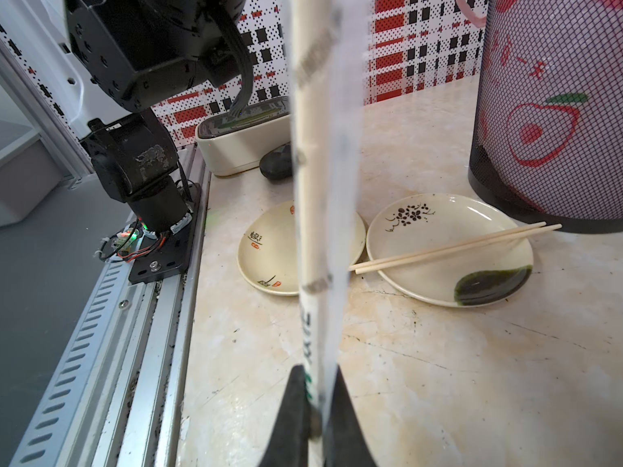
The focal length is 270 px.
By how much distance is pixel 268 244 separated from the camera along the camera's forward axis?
1.129 feet

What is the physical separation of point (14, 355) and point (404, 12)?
836mm

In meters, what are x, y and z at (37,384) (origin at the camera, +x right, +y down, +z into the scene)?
(-0.262, 0.135, 0.261)

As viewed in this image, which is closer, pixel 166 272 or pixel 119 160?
pixel 119 160

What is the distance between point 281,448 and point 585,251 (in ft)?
1.110

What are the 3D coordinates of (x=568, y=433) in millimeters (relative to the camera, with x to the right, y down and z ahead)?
(162, 118, 171)

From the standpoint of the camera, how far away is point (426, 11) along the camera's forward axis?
607 mm

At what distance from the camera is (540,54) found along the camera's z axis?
0.224 m

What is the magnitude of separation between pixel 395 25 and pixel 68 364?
780mm

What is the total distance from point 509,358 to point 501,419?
45 millimetres

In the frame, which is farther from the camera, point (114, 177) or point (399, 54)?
point (399, 54)

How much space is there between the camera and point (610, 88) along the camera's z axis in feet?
0.672

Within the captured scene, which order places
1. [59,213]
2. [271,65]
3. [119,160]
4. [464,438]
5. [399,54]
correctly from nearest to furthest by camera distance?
1. [464,438]
2. [119,160]
3. [59,213]
4. [271,65]
5. [399,54]

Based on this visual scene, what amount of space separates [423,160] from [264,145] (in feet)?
0.884

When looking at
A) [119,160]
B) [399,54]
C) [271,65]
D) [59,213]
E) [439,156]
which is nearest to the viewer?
[119,160]

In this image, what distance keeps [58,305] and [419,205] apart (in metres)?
0.458

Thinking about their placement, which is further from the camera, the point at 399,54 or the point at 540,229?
the point at 399,54

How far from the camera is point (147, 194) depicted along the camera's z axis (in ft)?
1.127

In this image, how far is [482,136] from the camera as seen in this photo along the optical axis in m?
0.323

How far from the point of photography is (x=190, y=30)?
0.491 feet

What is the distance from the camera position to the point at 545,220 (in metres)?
0.292

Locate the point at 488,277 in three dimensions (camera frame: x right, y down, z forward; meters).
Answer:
(0.163, 0.038, 0.251)

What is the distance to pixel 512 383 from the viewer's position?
196 mm
